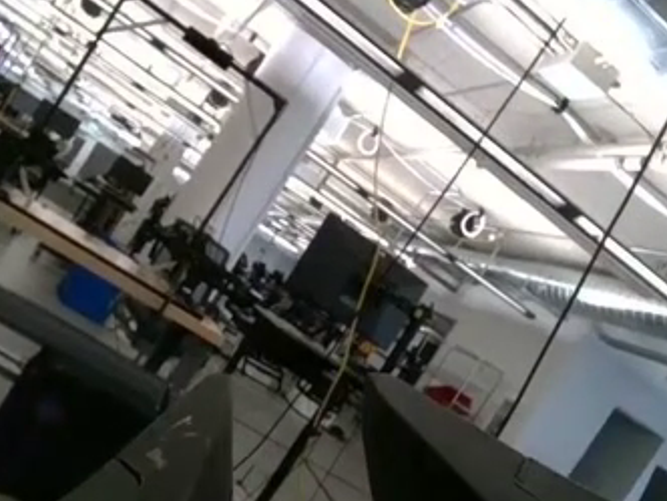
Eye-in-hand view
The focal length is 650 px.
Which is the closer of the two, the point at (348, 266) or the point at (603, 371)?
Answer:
point at (348, 266)
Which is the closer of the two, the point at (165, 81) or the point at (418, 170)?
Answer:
point at (165, 81)
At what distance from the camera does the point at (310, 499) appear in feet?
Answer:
13.2
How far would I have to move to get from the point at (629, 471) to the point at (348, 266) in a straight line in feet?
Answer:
9.2
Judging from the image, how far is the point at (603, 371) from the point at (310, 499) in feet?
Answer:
7.0
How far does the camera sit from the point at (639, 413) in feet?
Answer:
14.7
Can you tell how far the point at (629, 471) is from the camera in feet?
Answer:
14.2
